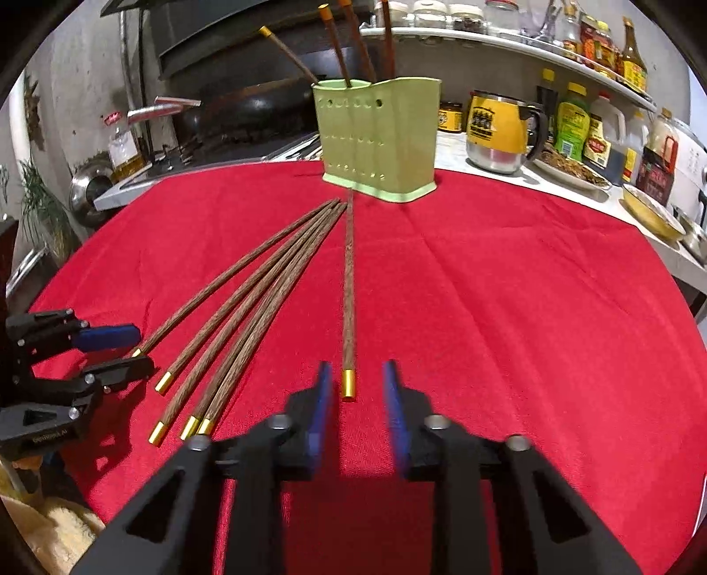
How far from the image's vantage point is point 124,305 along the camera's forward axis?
0.636ft

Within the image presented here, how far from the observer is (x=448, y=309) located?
0.559 feet

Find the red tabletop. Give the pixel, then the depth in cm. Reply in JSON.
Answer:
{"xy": [508, 310], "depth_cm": 16.6}

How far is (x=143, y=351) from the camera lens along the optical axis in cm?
15.6

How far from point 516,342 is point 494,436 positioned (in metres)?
0.063

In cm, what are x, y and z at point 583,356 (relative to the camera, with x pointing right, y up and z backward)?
(15.2, -3.6, -13.3)

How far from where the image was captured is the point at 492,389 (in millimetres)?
129

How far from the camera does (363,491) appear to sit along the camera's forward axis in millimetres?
100

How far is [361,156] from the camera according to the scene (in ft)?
0.884

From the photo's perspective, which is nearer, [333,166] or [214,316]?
[214,316]

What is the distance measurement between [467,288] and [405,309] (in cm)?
5.1

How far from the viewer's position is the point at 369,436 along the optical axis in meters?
0.119

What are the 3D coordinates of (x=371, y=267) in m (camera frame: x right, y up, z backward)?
(0.011, 0.026, -0.204)

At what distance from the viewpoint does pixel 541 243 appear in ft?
0.713

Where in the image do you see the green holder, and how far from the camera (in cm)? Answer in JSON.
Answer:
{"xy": [380, 142], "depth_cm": 24.1}

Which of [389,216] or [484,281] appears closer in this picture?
[484,281]

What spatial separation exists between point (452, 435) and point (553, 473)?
1.32 inches

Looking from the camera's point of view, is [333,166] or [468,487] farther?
[333,166]

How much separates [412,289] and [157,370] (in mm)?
188
